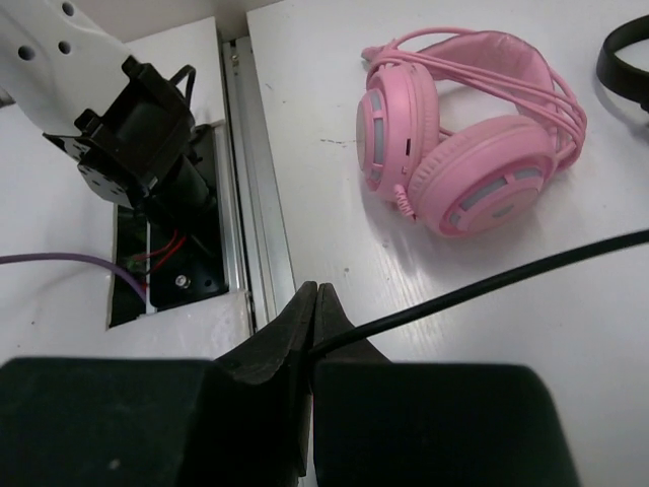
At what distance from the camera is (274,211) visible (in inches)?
15.03

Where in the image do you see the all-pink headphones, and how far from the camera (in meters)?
(477,167), 0.246 meters

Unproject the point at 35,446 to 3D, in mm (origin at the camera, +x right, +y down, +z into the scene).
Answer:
(-22, 15, 29)

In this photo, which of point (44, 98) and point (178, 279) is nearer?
point (44, 98)

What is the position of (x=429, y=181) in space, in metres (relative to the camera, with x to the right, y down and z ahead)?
(0.064, -0.040, 0.265)

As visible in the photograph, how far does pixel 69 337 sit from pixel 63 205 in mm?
154

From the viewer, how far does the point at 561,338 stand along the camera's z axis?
0.921 feet

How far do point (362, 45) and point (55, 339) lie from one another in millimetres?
435

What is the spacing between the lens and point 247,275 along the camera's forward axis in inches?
14.11

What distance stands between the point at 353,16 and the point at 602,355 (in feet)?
1.450

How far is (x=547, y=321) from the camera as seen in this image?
0.288m

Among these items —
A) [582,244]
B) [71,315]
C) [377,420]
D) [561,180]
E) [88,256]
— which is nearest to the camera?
[377,420]

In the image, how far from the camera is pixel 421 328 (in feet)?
0.990

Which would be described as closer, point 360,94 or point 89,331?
point 89,331

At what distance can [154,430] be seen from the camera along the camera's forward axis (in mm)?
30

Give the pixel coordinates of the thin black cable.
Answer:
(487, 282)

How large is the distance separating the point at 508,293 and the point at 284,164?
23.6 centimetres

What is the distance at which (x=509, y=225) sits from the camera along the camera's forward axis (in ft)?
1.070

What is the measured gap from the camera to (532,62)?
1.134 feet
